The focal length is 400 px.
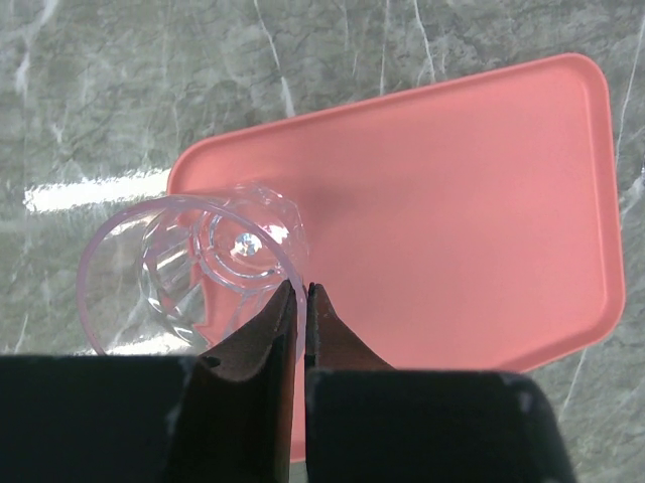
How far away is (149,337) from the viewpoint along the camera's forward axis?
0.24 m

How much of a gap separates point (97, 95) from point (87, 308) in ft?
0.41

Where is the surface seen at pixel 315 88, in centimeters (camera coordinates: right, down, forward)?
(-0.3, -9.7, 24.4)

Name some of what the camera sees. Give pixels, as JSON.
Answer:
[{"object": "glass", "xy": [203, 261]}]

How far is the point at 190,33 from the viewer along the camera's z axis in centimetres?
22.3

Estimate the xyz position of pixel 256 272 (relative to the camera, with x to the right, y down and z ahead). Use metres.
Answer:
(-0.041, 0.018, 0.249)

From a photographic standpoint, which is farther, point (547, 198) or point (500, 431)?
point (547, 198)

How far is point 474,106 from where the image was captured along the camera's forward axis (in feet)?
0.87

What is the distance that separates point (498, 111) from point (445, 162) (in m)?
0.05

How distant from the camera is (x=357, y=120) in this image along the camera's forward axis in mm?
249

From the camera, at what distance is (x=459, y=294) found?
0.943 feet

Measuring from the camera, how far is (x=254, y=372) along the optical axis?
6.5 centimetres

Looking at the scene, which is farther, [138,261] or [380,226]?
[380,226]

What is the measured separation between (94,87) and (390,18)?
181 mm

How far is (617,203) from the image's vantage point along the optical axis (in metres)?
0.29

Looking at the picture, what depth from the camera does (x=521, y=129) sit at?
0.28m

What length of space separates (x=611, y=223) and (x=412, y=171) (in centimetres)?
16.9
